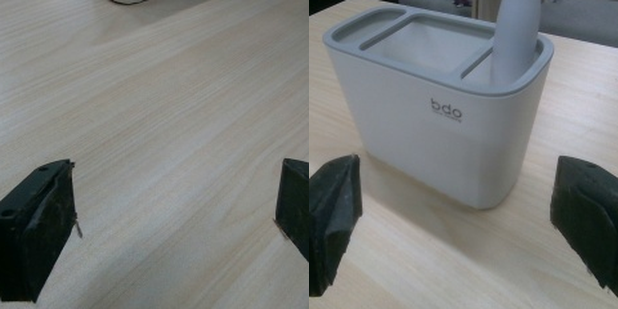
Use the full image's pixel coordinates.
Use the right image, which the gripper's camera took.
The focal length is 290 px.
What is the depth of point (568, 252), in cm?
20.0
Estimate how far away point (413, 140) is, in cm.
20.9
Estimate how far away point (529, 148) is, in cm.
26.9
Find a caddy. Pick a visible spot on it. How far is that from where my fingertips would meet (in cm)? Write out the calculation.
Where the fingertips would meet: at (452, 175), depth ≈ 11.2 cm
Caddy: at (441, 120), depth ≈ 17.3 cm
Ahead = object depth − fingertip depth = 17.3 − 11.2 = 6.1 cm
Right of the fingertips ≈ -0.2 cm
Down from the fingertips ≈ -2.8 cm
Straight-line distance = √(ahead² + right² + down²) = √(6.1² + (-0.2)² + (-2.8)²) = 6.7 cm
